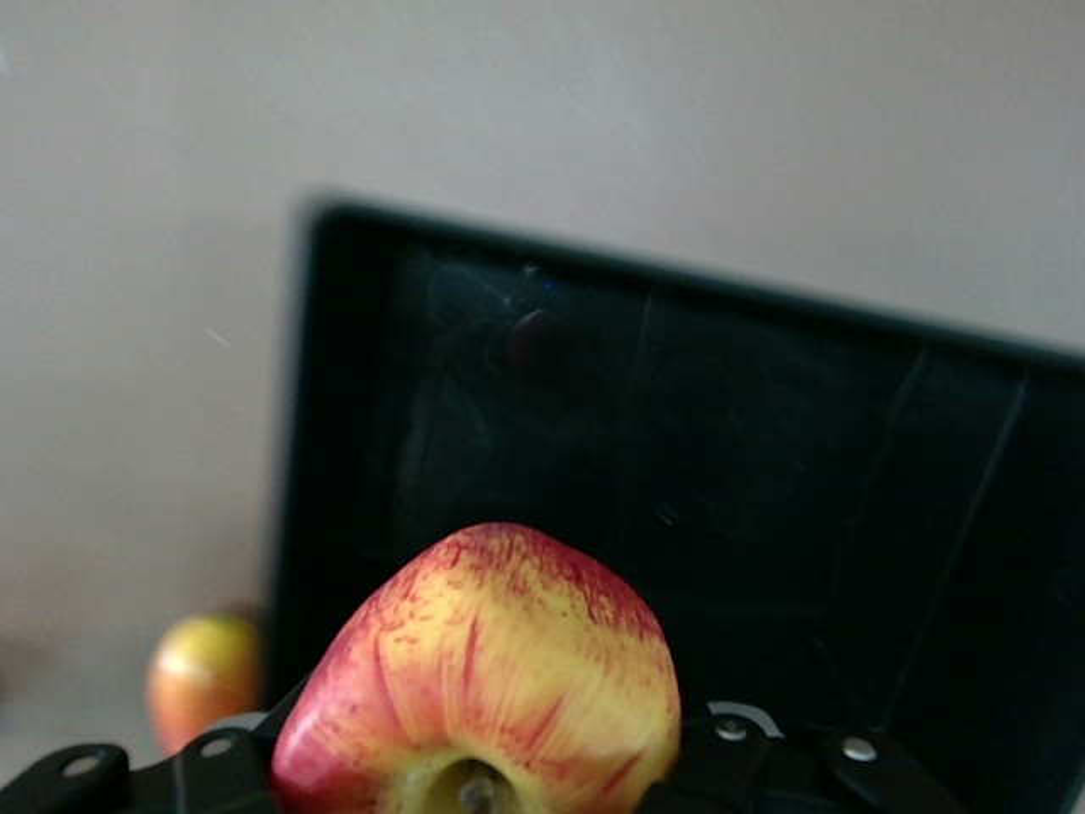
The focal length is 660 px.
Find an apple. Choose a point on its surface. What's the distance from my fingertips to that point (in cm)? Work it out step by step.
Where the fingertips would meet: at (506, 662), depth ≈ 16.4 cm
Apple: at (499, 682), depth ≈ 9.5 cm
Ahead = object depth - fingertip depth = 9.5 - 16.4 = -6.9 cm
Right of the fingertips ≈ 0.3 cm
Down from the fingertips ≈ -2.3 cm
Distance = √(ahead² + right² + down²) = √((-6.9)² + 0.3² + (-2.3)²) = 7.3 cm
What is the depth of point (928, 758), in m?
0.353
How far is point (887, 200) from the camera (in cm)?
28.8
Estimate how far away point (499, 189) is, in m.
0.290
